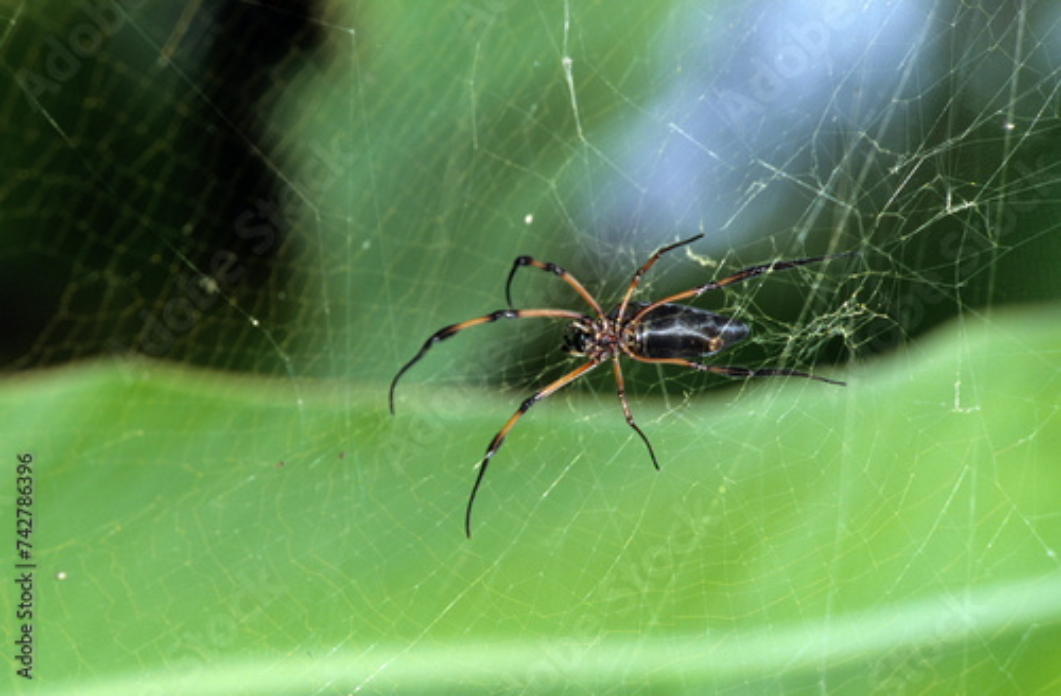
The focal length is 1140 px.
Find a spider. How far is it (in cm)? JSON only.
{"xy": [624, 336], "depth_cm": 22.1}
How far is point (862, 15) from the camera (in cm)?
19.6
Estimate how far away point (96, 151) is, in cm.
18.3
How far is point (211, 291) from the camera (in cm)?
19.5
